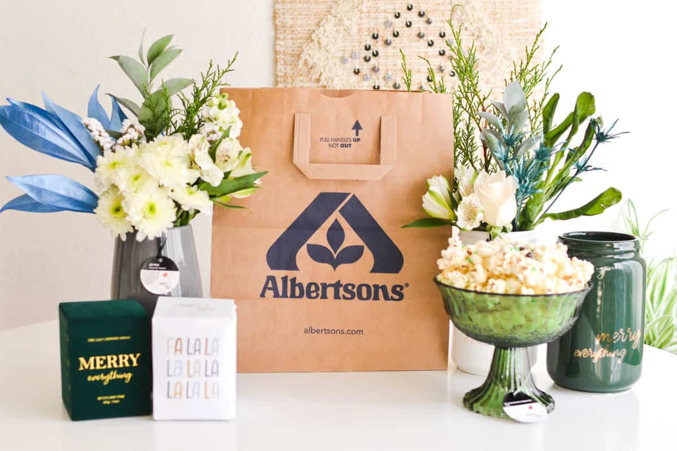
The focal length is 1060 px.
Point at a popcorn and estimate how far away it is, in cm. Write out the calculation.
Position in the image: (511, 268)
Edge pixels: (437, 262), (592, 273)
Size in the image = √((592 − 437)² + (273 − 262)²) = 155 px
Real size ≈ 17.9 cm
Distance = focal length × real size ÷ size in the image = 1060 × 17.9 ÷ 155 = 122.4 cm
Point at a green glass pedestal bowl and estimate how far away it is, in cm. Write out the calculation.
Position in the image: (509, 338)
Edge pixels: (484, 414), (524, 295)
Size in the image = √((524 − 484)² + (414 − 295)²) = 126 px
Real size ≈ 14.5 cm
Distance = focal length × real size ÷ size in the image = 1060 × 14.5 ÷ 126 = 122.0 cm
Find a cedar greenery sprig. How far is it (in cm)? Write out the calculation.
Position in the image: (467, 104)
Edge pixels: (449, 18), (475, 169)
Size in the image = √((475 − 449)² + (169 − 18)²) = 153 px
Real size ≈ 21.4 cm
Distance = focal length × real size ÷ size in the image = 1060 × 21.4 ÷ 153 = 148.3 cm
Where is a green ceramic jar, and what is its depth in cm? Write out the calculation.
Position in the image: (603, 317)
Edge pixels: (593, 392), (616, 233)
Size in the image = √((616 − 593)² + (392 − 233)²) = 161 px
Real size ≈ 19.9 cm
Distance = focal length × real size ÷ size in the image = 1060 × 19.9 ÷ 161 = 131.0 cm
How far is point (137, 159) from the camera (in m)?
1.271
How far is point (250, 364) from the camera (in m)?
1.414
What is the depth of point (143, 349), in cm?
123.7
